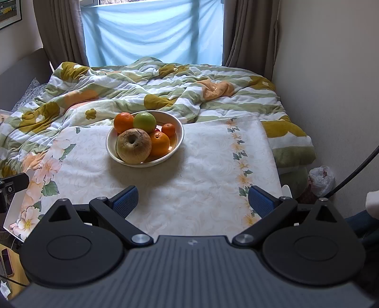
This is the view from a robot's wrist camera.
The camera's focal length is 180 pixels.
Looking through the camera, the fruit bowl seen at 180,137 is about 415 millimeters away.
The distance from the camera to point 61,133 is 461 millimeters.
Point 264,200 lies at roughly 106 millimeters from the camera.
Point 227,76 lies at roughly 1119 millimeters from the camera.
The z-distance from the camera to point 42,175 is 346 millimeters.
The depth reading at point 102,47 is 1310 millimeters.
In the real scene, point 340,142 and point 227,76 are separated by 823 millimeters, point to point.
